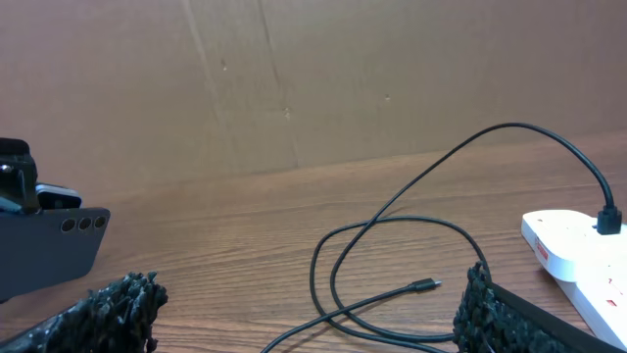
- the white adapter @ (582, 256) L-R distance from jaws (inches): right: 8.4
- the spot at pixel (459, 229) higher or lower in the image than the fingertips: higher
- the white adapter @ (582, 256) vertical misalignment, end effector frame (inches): down: 3.6
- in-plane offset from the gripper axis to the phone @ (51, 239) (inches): left: 9.1, down: 3.8
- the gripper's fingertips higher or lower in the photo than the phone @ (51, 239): lower
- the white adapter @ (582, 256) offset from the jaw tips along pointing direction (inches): 5.1
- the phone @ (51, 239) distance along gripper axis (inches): 6.2
